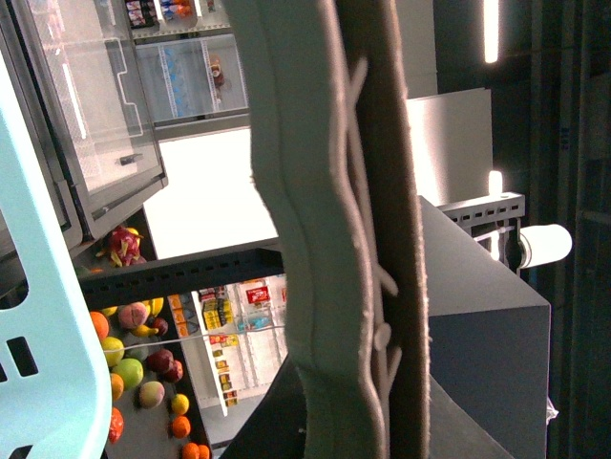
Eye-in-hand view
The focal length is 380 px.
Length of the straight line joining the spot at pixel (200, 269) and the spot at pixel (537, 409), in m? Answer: approx 0.484 metres
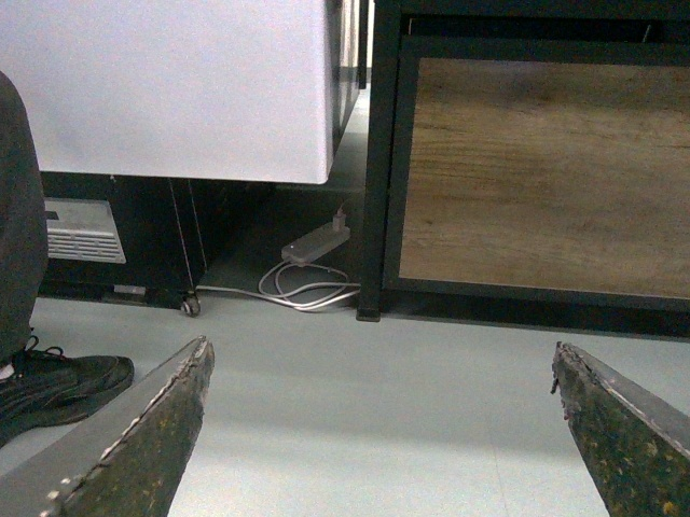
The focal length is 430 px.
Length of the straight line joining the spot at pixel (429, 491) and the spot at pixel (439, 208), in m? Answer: approx 0.478 metres
